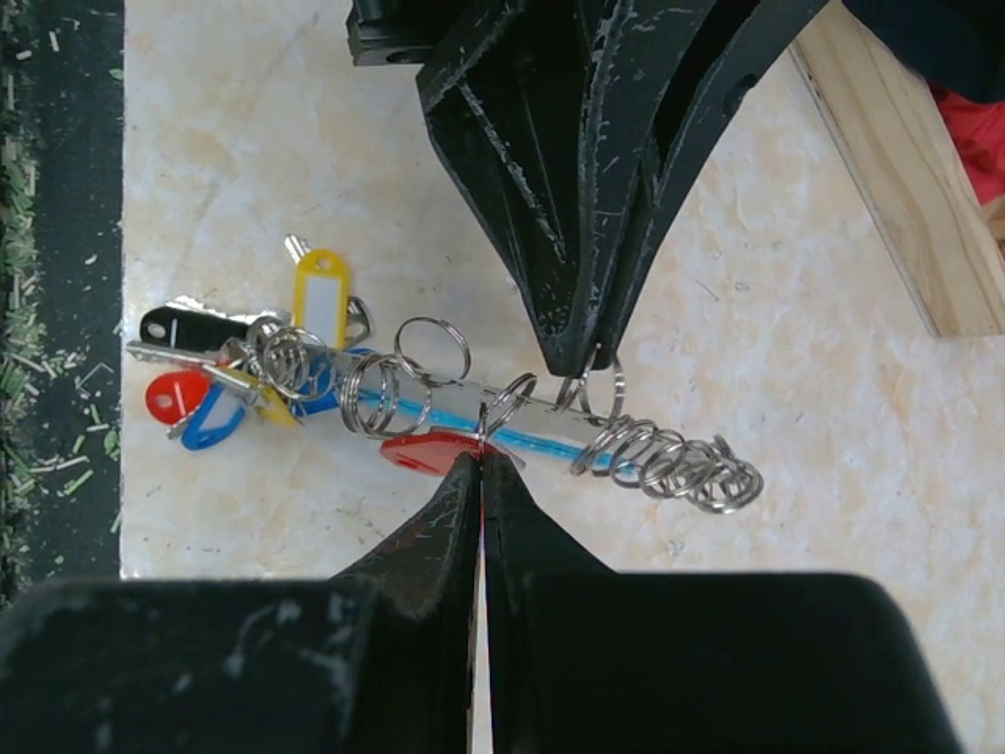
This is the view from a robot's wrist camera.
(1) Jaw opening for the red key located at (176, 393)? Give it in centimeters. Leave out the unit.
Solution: 2.4
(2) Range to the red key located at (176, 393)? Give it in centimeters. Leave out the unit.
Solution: 23.8
